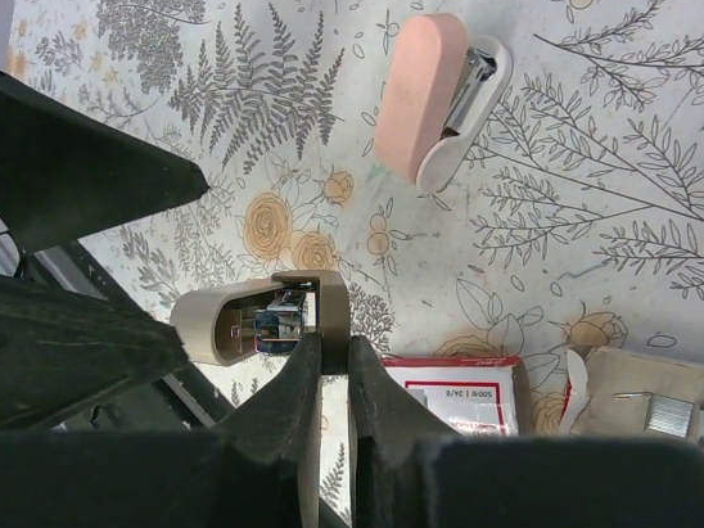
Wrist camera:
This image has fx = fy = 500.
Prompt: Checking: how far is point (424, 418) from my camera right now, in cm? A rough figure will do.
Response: Roughly 8 centimetres.

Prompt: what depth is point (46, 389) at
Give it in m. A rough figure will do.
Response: Roughly 0.10 metres.

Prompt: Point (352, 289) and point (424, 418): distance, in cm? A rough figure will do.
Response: Roughly 17 centimetres.

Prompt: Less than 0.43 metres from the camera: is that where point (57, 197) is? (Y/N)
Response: Y.

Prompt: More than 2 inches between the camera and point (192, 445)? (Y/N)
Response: N.

